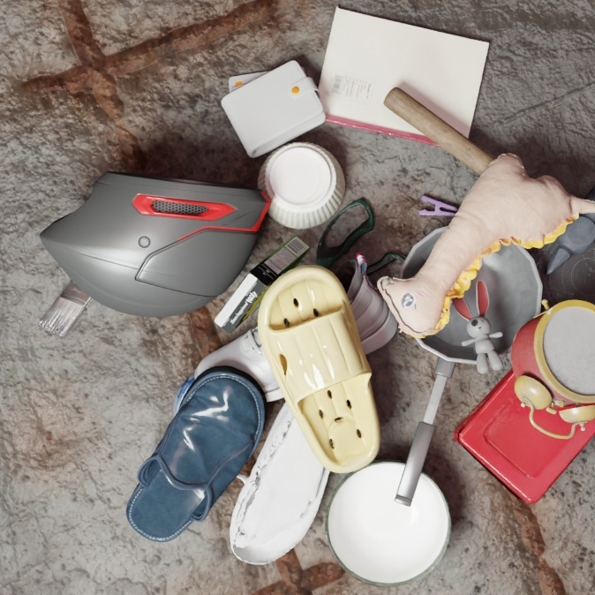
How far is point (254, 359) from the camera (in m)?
0.937
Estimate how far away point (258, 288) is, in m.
0.963
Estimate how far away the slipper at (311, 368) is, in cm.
92.4
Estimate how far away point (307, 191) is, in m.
1.003
